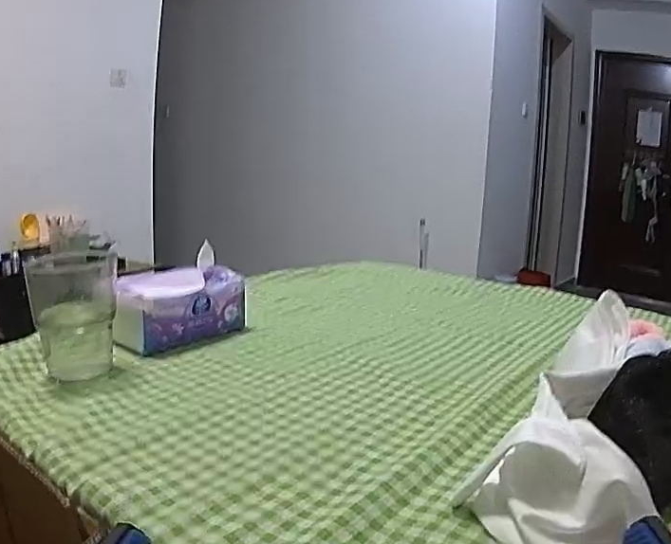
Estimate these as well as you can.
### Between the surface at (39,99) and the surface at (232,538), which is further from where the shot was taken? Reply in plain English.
The more distant is the surface at (39,99).

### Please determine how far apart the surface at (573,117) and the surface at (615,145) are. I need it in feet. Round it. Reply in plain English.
I'd say 2 feet.

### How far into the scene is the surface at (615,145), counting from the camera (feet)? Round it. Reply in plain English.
Roughly 15 feet from the viewpoint.

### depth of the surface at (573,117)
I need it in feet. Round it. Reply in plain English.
Approximately 14 feet.

